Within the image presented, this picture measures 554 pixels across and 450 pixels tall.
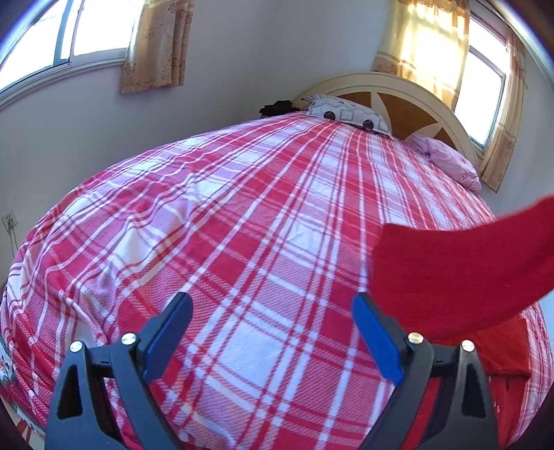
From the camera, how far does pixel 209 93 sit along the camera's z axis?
126.2 cm

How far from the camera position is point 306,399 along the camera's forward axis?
0.130m

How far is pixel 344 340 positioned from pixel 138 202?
30.6 centimetres

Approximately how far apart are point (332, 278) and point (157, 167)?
34.9 cm

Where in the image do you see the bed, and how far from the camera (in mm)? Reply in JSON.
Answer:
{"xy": [263, 215], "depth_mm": 288}

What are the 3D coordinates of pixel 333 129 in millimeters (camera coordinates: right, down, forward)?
(304, -518, 903)

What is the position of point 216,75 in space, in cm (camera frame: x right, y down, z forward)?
(-40.7, -119.6, 120.6)

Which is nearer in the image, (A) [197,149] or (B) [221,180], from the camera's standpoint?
(B) [221,180]

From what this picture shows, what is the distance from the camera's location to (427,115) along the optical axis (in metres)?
1.157

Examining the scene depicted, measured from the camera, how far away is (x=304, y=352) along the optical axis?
161mm

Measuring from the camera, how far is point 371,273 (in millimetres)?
243

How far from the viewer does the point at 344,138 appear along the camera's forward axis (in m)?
0.796

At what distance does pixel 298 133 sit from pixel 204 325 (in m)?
0.681

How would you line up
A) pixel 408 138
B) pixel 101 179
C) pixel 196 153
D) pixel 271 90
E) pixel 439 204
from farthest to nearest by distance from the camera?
pixel 271 90, pixel 408 138, pixel 439 204, pixel 196 153, pixel 101 179

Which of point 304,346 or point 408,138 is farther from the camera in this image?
point 408,138

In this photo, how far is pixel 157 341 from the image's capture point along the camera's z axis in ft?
0.219

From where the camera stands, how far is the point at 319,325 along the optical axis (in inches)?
7.21

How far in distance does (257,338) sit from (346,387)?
0.298ft
